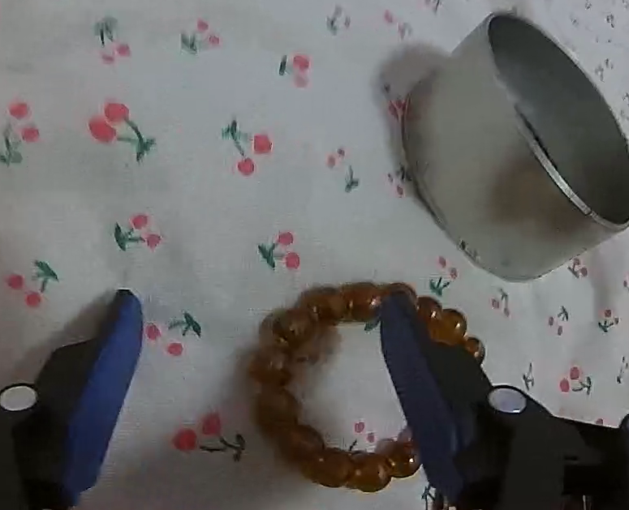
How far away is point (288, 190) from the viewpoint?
14.4 cm

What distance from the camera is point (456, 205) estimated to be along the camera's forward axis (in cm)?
16.6

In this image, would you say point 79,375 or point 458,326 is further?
point 458,326

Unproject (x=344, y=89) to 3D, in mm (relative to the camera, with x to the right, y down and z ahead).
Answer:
(11, -58, 171)

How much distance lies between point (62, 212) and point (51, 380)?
1.93 inches

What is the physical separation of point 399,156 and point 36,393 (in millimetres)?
141

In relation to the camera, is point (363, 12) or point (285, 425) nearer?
point (285, 425)

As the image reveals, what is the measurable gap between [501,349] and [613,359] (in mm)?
84

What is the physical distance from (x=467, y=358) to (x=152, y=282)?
0.251 ft

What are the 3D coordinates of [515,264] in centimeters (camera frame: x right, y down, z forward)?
(7.4, 0.5, 17.3)

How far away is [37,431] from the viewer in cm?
7.2

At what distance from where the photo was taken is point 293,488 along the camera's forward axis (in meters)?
0.126

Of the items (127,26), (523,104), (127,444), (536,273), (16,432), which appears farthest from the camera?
(523,104)

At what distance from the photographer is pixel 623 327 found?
211 mm

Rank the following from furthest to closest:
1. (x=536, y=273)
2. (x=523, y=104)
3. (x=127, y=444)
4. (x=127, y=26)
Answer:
(x=523, y=104) → (x=536, y=273) → (x=127, y=26) → (x=127, y=444)

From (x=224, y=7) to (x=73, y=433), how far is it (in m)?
0.138

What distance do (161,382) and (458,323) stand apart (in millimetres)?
93

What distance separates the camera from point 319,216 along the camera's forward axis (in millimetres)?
148

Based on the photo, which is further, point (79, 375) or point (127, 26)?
point (127, 26)

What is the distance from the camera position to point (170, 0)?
5.49 inches

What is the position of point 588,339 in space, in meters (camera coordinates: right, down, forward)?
(0.124, 0.042, 0.201)

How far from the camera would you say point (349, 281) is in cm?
14.7

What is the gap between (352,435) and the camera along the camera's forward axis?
137mm
